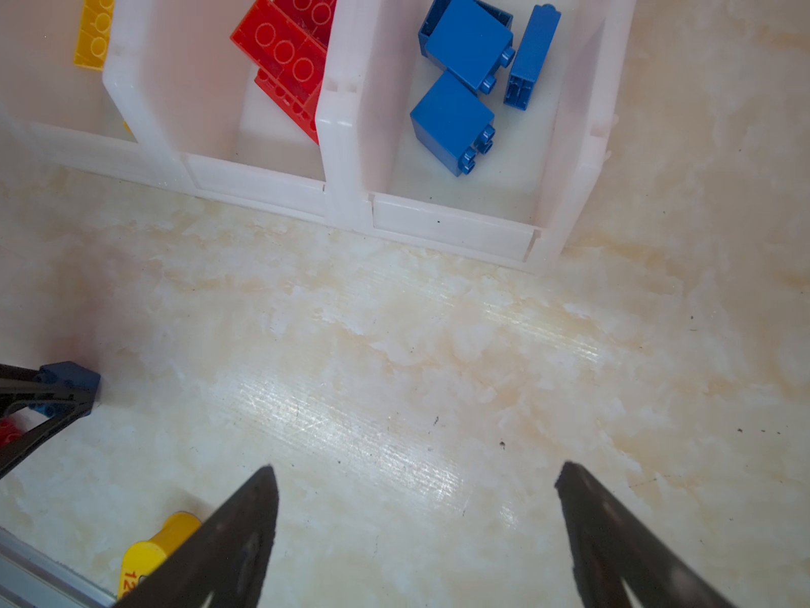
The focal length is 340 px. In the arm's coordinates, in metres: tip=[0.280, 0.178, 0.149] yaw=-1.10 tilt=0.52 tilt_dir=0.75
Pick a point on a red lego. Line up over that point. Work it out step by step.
Red lego: pixel (273, 41)
Where the gripper would land: (445, 378)
Error right in the picture ≈ -0.098 m
Error up in the picture ≈ 0.193 m
Picture right, in the arm's axes = (cos(yaw), sin(yaw)) = (cos(-1.10), sin(-1.10)) = (0.454, -0.891)
Picture up, in the arm's axes = (-sin(yaw), cos(yaw)) = (0.891, 0.454)
Move = error right × picture right + error up × picture up = -0.098 × (0.454, -0.891) + 0.193 × (0.891, 0.454) = (0.127, 0.175) m
Target = tip + move = (0.280, 0.178) + (0.127, 0.175) = (0.407, 0.353) m
Distance to move = √(0.127² + 0.175²) = 0.216 m
Lined up before the move (within 0.02 m)? 0.216 ≥ 0.02, so no
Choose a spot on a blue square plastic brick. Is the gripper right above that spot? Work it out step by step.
Blue square plastic brick: pixel (452, 119)
Where the gripper would land: (445, 378)
Error right in the picture ≈ 0.007 m
Error up in the picture ≈ 0.146 m
Picture right, in the arm's axes = (cos(yaw), sin(yaw)) = (cos(-1.10), sin(-1.10)) = (0.454, -0.891)
Picture up, in the arm's axes = (-sin(yaw), cos(yaw)) = (0.891, 0.454)
Move = error right × picture right + error up × picture up = 0.007 × (0.454, -0.891) + 0.146 × (0.891, 0.454) = (0.133, 0.060) m
Target = tip + move = (0.280, 0.178) + (0.133, 0.060) = (0.413, 0.238) m
Distance to move = √(0.133² + 0.060²) = 0.146 m
Lined up (within 0.02 m)? 0.146 ≥ 0.02, so no
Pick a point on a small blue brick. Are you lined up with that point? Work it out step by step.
Small blue brick: pixel (540, 30)
Where the gripper would land: (445, 378)
Error right in the picture ≈ 0.056 m
Error up in the picture ≈ 0.190 m
Picture right, in the arm's axes = (cos(yaw), sin(yaw)) = (cos(-1.10), sin(-1.10)) = (0.454, -0.891)
Picture up, in the arm's axes = (-sin(yaw), cos(yaw)) = (0.891, 0.454)
Move = error right × picture right + error up × picture up = 0.056 × (0.454, -0.891) + 0.190 × (0.891, 0.454) = (0.195, 0.036) m
Target = tip + move = (0.280, 0.178) + (0.195, 0.036) = (0.475, 0.214) m
Distance to move = √(0.195² + 0.036²) = 0.198 m
Lined up (within 0.02 m)? 0.198 ≥ 0.02, so no
